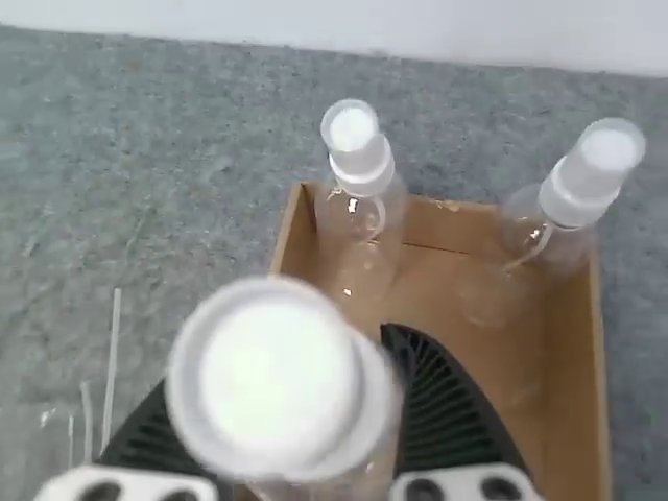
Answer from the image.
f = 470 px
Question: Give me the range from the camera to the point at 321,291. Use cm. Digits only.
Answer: 27.2

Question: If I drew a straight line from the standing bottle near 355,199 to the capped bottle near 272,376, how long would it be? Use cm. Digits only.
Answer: 11.2

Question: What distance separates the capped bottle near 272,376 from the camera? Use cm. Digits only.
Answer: 7.6

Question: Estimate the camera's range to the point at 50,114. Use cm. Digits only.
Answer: 34.0

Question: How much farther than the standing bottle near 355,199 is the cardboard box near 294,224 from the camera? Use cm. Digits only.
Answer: 6.0

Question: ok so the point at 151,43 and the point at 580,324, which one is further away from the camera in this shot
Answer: point at 151,43

